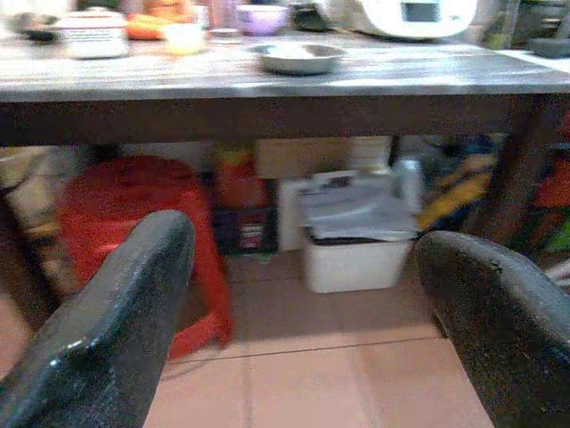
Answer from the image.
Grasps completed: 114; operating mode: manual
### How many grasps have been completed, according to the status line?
114 grasps

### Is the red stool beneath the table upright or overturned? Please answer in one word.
Upright

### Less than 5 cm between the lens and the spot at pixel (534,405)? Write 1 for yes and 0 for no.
0

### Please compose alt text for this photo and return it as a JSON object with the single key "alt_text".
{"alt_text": "View between two dark gripper fingers of a cluttered table with a red stool and a white container stored beneath it."}

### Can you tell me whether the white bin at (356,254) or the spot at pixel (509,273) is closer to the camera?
spot at pixel (509,273)

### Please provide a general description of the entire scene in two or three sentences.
A table holding a shallow metal dish and assorted kitchen items stands on a tiled floor. Beneath it are a red plastic stool, a white container and various other stored objects. Two dark gripper fingers extend into the foreground from the lower corners.

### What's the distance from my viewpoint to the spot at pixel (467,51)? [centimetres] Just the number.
80.0

